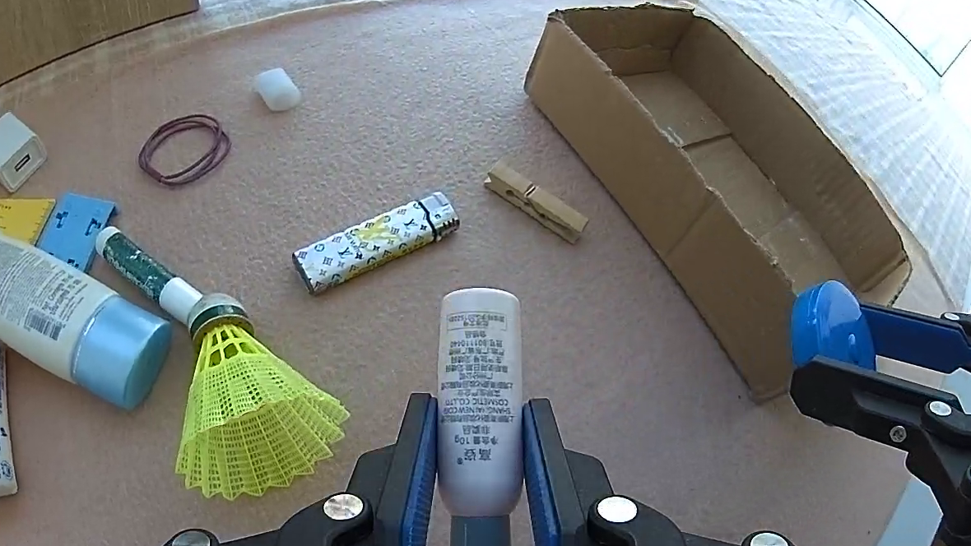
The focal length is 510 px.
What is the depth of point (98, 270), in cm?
19.8
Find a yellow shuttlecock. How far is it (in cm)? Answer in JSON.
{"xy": [247, 408], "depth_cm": 14.3}
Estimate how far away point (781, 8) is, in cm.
66.2
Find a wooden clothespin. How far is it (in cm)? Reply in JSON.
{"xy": [536, 212], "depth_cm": 26.8}
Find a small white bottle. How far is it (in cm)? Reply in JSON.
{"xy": [479, 367], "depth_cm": 11.6}
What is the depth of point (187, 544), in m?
0.06
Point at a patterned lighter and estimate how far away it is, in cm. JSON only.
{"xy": [376, 243], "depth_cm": 23.1}
